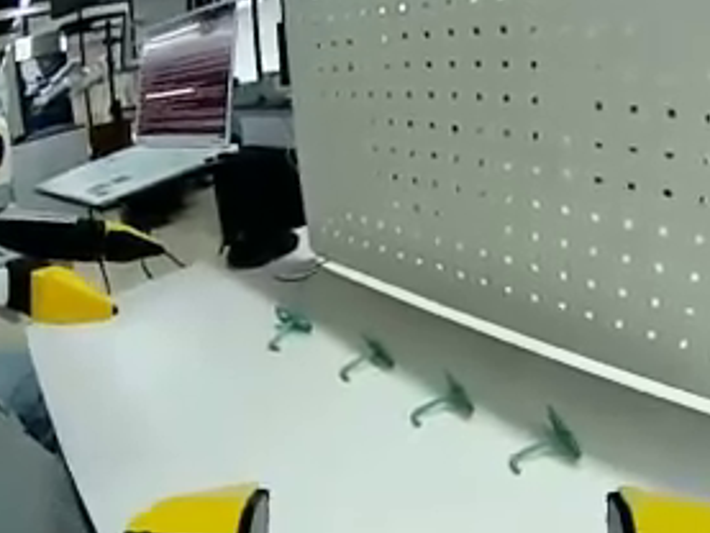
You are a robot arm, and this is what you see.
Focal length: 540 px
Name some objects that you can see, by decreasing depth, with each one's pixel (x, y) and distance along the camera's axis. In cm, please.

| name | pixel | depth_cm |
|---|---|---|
| silver laptop | [185, 65] | 84.9 |
| green plastic hook | [560, 442] | 33.3 |

